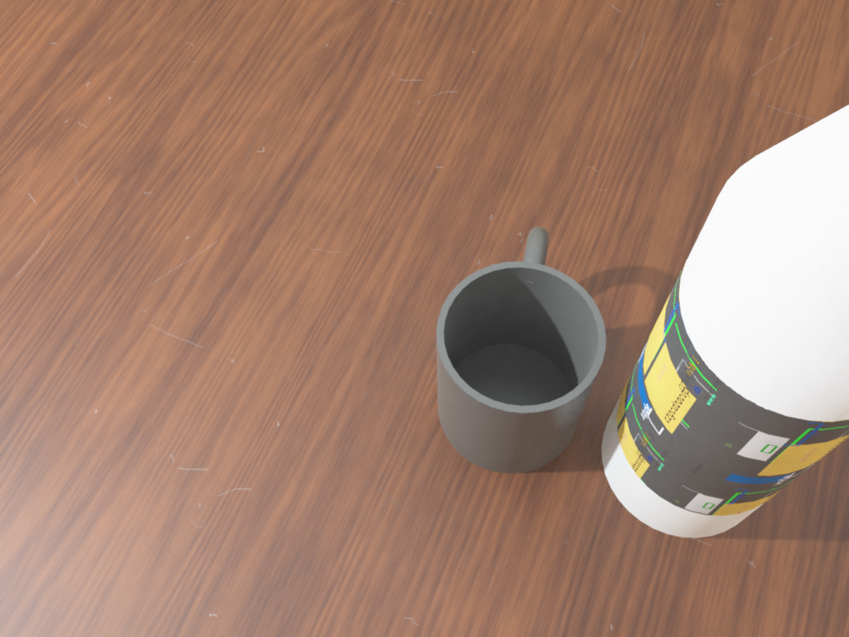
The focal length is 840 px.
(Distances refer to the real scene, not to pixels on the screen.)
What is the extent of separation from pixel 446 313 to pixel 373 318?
0.314 feet

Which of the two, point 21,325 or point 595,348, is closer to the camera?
point 595,348

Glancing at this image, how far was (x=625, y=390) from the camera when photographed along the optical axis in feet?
1.166

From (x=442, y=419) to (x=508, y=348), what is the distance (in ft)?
0.177

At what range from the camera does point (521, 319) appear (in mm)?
399

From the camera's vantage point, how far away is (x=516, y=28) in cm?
53.0

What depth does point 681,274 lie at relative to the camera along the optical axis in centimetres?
27.2

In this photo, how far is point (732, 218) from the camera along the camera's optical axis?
22.9 cm

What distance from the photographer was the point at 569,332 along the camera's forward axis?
0.381 m

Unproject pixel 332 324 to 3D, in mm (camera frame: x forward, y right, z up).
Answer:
(435, -48, -3)

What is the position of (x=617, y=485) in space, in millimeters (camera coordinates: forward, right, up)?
(383, 88, -77)

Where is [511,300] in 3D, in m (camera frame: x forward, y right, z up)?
(0.383, 0.040, 0.008)

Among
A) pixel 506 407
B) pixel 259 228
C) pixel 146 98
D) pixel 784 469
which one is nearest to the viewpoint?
pixel 784 469

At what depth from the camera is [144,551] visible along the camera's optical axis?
384 millimetres

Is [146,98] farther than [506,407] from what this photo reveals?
Yes

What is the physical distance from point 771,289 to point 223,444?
0.275m

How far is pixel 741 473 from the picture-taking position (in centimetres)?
29.7

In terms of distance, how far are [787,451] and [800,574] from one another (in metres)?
0.132

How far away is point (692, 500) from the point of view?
335 millimetres

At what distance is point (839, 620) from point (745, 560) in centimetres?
4.4

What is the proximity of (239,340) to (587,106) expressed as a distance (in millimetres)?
246

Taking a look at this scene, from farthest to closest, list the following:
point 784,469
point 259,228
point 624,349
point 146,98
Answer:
point 146,98 → point 259,228 → point 624,349 → point 784,469
